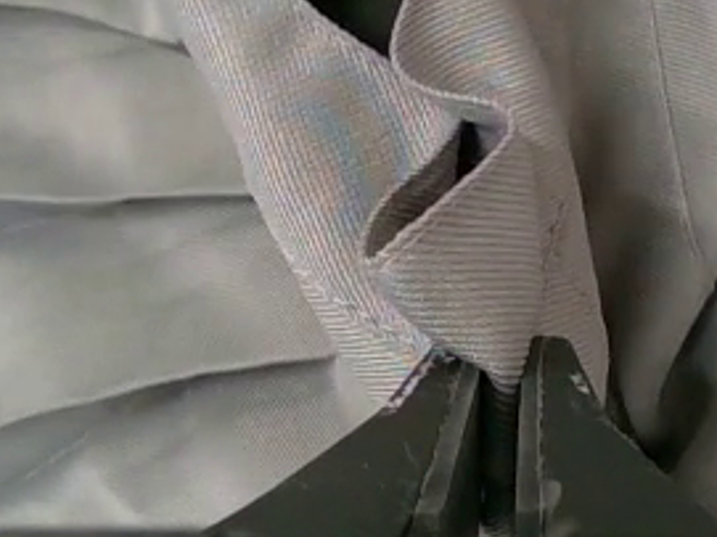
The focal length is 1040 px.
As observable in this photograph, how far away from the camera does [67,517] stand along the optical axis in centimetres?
38.1

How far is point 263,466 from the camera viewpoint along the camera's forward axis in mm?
316

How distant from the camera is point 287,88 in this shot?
159 mm

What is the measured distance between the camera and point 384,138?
0.155 m

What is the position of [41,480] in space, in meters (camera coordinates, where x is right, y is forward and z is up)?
(-0.109, 0.389, -0.074)

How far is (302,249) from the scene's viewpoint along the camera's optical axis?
0.161 meters

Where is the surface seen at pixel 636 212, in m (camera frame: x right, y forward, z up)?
(0.053, 0.193, 0.011)

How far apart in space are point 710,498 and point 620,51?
97mm

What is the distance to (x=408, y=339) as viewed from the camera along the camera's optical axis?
0.472ft

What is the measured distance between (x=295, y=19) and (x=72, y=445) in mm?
251

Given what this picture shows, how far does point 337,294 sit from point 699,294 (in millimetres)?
77

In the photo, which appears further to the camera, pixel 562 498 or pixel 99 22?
pixel 99 22

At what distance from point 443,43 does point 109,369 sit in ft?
0.737

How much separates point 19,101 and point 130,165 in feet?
0.192

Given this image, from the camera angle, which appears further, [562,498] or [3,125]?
[3,125]

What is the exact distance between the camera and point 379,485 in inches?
3.57

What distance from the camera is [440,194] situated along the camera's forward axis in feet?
0.494

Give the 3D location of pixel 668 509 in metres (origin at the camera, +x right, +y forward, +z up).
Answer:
(0.025, 0.083, -0.020)

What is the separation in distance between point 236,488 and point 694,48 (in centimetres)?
20.0

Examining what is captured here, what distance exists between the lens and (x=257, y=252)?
0.306 meters
